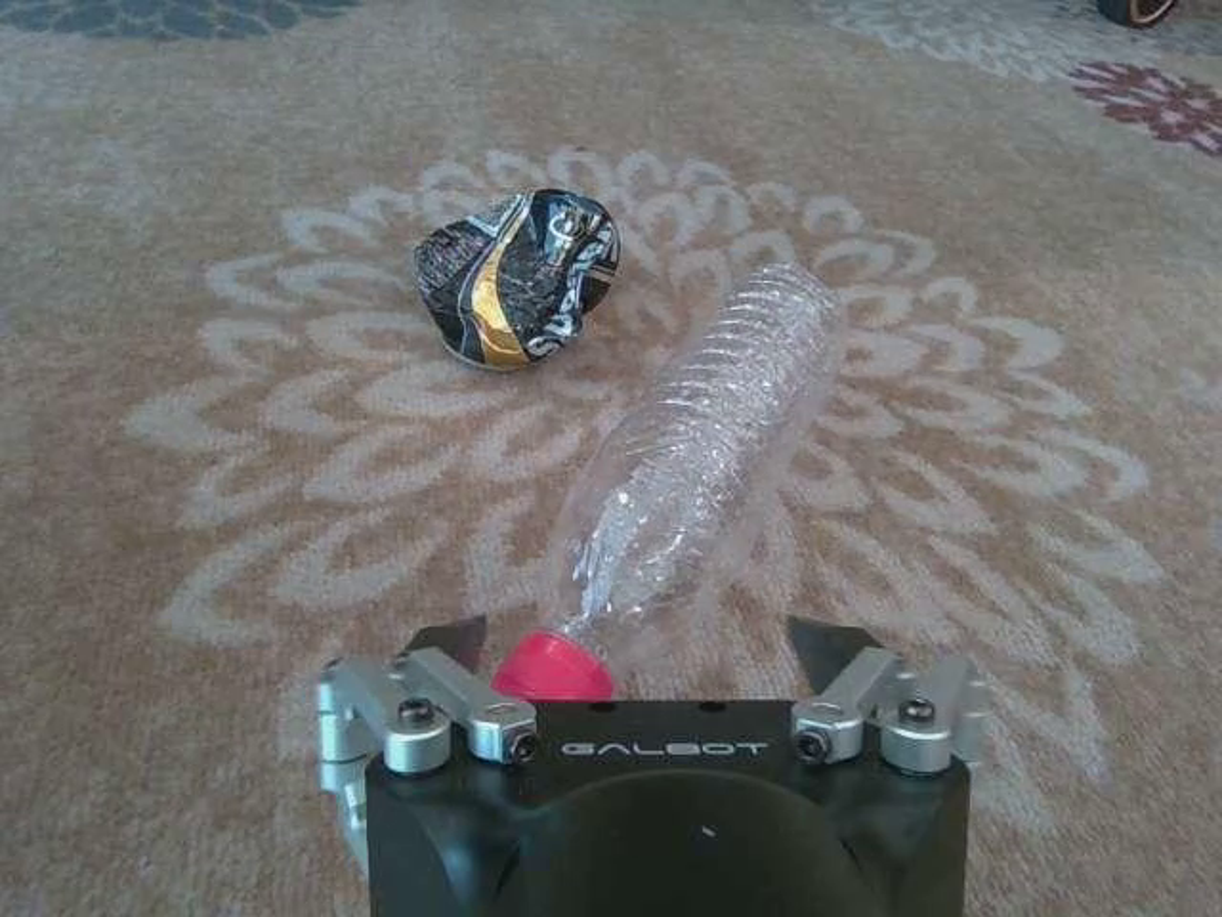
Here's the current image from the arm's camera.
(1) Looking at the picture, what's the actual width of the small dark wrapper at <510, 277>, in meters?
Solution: 0.090m or so.
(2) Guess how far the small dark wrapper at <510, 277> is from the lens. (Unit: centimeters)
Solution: Close to 33.4cm.
